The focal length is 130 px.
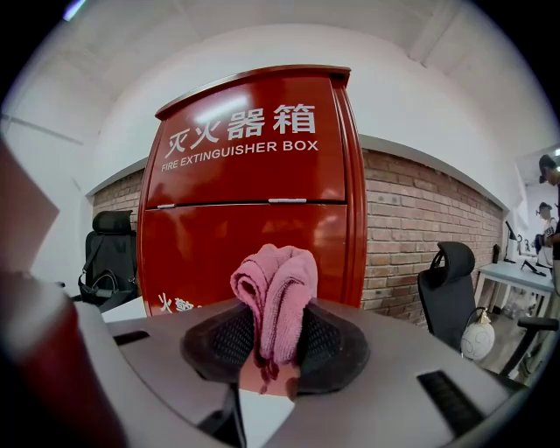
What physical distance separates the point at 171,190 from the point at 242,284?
167 mm

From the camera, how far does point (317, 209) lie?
4.86 inches

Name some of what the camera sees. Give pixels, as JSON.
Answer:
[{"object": "pink cloth", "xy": [276, 293]}]

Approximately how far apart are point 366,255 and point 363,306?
645 millimetres

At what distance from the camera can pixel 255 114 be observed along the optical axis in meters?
0.129

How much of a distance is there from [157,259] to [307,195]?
8.64 inches

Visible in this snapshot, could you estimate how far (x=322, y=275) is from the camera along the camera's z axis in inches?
4.81

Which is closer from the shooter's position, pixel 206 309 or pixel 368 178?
pixel 206 309

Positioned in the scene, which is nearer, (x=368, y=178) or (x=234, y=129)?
(x=234, y=129)

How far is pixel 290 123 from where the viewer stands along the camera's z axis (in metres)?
0.124

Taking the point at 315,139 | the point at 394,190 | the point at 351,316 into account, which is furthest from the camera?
the point at 394,190

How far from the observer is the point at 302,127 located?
0.122m

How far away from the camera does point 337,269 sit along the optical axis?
12.1 cm

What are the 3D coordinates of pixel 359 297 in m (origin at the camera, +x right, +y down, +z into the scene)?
(0.085, 0.069, 0.117)

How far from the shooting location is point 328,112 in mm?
117

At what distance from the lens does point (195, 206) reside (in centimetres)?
14.2

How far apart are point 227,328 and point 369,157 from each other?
31.60 inches

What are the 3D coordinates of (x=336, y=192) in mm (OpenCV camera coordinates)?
(57, -37, 121)
